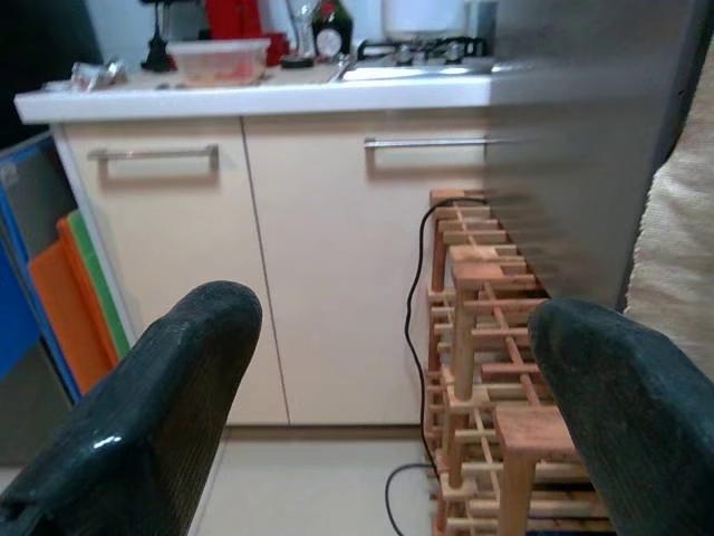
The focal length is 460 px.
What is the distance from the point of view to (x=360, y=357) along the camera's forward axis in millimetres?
896

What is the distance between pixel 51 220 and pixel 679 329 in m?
0.866

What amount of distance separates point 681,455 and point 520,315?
0.398 metres

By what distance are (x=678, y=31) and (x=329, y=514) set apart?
95.2cm

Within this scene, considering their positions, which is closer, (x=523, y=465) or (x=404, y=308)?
(x=523, y=465)

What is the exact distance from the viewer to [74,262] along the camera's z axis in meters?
0.787

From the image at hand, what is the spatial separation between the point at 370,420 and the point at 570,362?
954 mm

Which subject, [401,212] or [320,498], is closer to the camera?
[401,212]

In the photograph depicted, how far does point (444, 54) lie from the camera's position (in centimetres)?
73.1

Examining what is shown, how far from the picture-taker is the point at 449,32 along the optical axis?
35.37 inches

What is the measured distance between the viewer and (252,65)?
2.207 ft

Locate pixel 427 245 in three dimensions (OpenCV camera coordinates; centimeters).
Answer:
(11.9, -3.8, 76.2)

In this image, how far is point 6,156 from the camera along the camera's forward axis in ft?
2.229

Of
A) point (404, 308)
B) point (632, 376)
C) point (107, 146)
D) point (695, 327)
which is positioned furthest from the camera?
point (404, 308)

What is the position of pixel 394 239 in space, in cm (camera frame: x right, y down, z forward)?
(6.3, -4.8, 76.4)

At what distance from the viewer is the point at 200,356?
72mm

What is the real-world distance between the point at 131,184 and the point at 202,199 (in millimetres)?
118

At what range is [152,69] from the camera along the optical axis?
0.947m

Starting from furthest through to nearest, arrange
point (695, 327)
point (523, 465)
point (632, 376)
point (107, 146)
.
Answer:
point (107, 146) > point (523, 465) > point (695, 327) > point (632, 376)

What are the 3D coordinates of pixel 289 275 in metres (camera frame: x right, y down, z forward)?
(-0.122, 0.013, 0.809)

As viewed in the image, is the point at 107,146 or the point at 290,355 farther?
the point at 290,355

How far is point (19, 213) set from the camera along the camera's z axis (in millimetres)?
691

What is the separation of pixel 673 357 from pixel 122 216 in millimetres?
836
